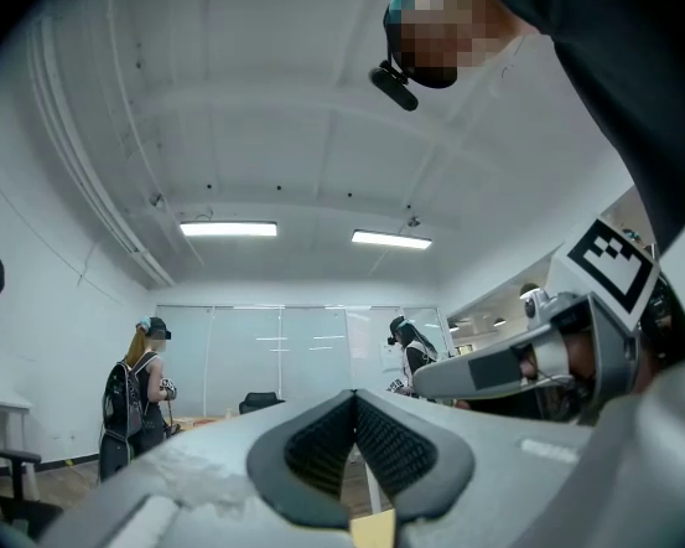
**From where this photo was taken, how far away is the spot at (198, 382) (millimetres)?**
1904

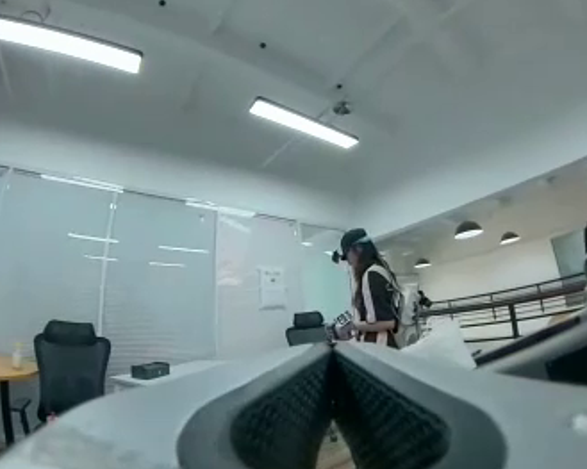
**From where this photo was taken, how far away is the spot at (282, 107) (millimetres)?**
2052

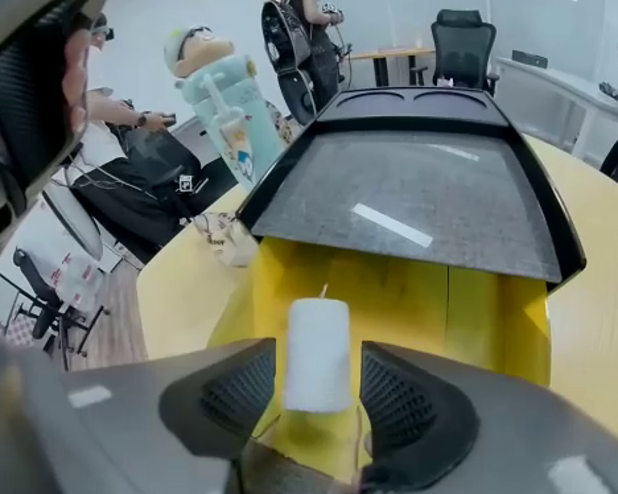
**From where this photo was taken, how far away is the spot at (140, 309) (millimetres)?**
217

